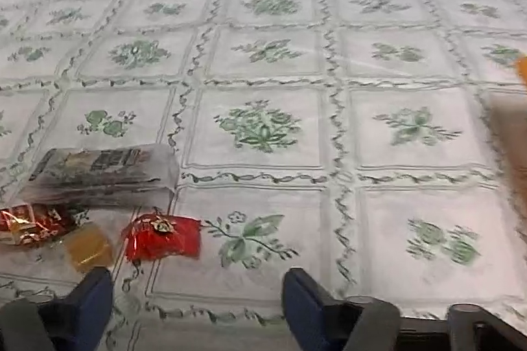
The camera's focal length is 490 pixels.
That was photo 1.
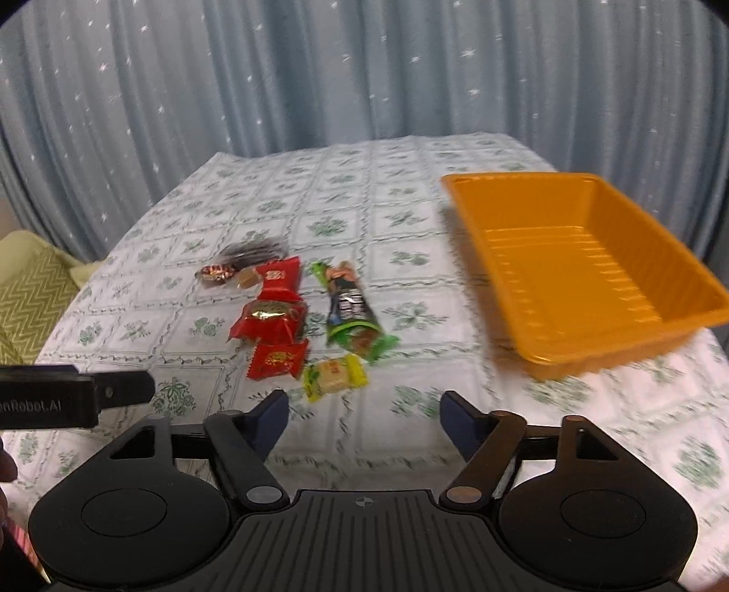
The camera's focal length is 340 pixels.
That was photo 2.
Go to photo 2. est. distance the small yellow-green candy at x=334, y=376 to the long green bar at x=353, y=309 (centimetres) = 6.6
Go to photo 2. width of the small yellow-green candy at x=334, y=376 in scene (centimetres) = 2.5
